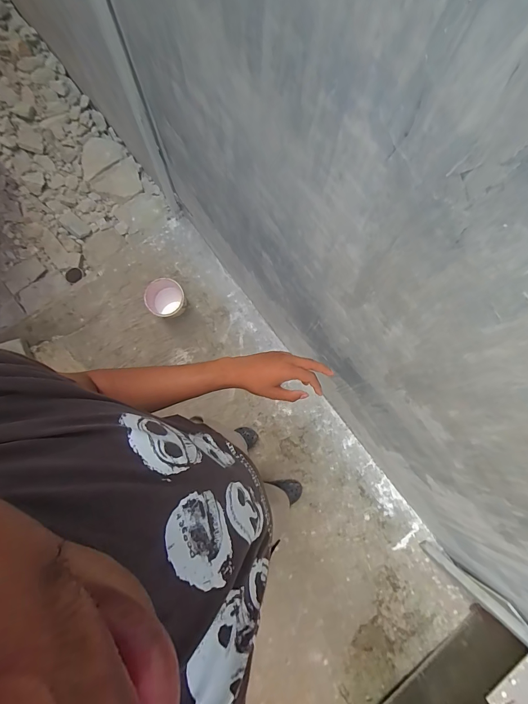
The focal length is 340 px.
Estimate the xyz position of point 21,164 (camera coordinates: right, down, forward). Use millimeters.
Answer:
(-1180, -911, 1644)

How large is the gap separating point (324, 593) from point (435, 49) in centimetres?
173.3

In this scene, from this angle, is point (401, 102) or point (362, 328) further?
point (362, 328)

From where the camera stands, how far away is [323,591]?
144.4 centimetres

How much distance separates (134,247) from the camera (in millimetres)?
1600

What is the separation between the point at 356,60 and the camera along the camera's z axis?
1.261 ft

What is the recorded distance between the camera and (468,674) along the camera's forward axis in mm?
1181

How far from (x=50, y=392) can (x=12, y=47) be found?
2.32 meters

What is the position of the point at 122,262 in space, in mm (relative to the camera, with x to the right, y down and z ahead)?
(-643, -405, 1534)

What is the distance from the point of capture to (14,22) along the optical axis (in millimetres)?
1597

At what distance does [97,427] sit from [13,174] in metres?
1.97

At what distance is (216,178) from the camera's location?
0.99m

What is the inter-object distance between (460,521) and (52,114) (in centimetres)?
243.3

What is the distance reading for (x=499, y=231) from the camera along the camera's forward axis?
37.1 centimetres

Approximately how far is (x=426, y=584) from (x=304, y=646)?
0.57 m

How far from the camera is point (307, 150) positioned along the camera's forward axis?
56.0 centimetres

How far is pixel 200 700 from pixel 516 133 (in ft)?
1.65

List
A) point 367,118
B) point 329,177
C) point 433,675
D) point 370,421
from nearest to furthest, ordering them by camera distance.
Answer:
point 367,118 → point 329,177 → point 370,421 → point 433,675

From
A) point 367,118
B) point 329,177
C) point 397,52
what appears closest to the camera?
point 397,52

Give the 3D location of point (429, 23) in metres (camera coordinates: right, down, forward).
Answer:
(0.149, -0.295, 0.303)

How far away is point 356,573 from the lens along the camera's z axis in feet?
4.73

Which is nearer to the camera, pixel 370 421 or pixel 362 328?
pixel 362 328

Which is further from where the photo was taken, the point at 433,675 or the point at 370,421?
the point at 433,675
